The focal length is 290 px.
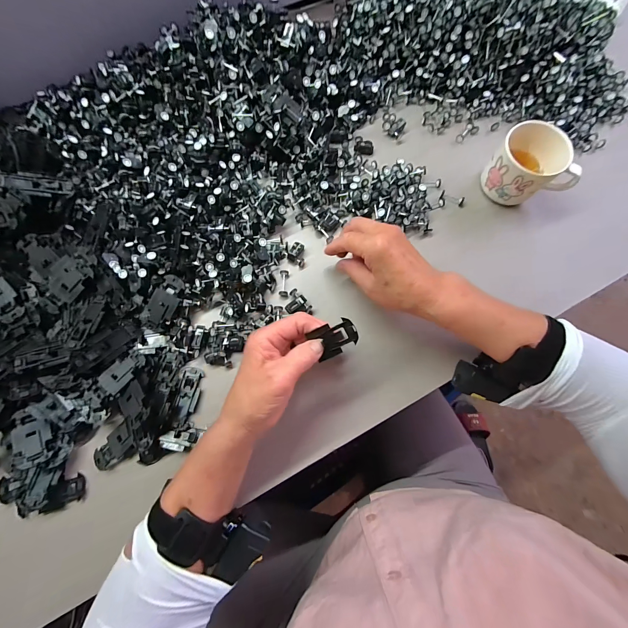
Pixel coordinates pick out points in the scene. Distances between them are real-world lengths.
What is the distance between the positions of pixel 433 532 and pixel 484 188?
0.404m

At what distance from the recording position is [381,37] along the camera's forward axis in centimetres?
39.7

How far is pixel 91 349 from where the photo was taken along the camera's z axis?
0.303 metres

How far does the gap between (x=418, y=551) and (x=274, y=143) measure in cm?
47.2

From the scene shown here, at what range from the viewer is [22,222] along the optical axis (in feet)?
1.034

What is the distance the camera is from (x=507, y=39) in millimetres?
371

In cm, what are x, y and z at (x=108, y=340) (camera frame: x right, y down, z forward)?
(-22.0, 2.9, 31.3)

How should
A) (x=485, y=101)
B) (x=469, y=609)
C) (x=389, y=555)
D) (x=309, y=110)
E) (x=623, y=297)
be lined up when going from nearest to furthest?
(x=469, y=609), (x=389, y=555), (x=309, y=110), (x=485, y=101), (x=623, y=297)

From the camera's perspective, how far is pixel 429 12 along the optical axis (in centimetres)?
36.8

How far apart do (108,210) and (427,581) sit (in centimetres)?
49.0

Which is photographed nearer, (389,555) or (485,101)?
(389,555)

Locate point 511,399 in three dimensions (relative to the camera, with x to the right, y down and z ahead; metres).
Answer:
(0.202, 0.087, 0.298)

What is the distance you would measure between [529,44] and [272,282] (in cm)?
45.0

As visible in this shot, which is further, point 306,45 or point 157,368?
point 306,45

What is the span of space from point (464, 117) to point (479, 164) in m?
0.076

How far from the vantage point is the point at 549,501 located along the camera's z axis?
3.025 feet

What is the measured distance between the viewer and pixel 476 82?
1.309 ft

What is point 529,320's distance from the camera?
268 millimetres

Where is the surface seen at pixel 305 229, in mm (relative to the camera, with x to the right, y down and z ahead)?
(-11, -110, 377)

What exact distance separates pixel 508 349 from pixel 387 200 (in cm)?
22.0

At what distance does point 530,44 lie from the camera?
0.374 meters

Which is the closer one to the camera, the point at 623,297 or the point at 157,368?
the point at 157,368

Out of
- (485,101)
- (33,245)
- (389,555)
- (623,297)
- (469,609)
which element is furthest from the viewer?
(623,297)
